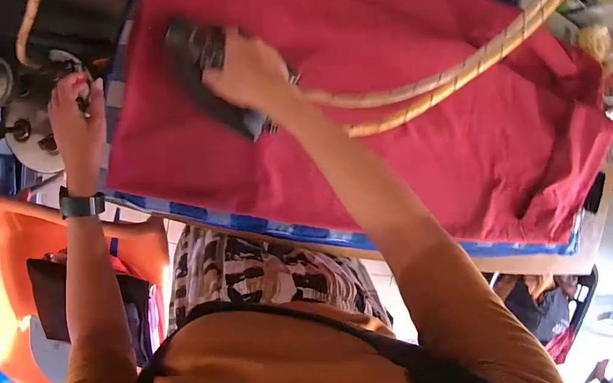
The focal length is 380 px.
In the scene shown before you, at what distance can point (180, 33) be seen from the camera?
388mm

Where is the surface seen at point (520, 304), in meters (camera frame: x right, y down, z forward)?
(0.556, 0.322, 0.853)

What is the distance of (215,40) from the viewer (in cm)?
40.7

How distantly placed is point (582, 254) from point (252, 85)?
92.4 centimetres

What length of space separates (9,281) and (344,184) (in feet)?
2.89

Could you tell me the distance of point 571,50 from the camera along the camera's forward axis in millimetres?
587

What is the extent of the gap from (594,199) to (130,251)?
3.698 ft

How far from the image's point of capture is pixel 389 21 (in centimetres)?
55.0

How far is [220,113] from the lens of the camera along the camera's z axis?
0.51 m

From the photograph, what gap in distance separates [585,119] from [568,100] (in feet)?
0.22

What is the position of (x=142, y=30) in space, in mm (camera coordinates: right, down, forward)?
(-247, -229, 483)

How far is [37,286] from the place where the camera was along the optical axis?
69.0cm

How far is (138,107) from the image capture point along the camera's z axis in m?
0.50

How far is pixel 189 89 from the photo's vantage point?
49.8 cm

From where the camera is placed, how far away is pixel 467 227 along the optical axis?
660 mm

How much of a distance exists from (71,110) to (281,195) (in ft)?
1.10

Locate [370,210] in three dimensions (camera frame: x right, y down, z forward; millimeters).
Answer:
(67, 21, 395)

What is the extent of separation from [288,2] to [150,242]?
0.62 meters
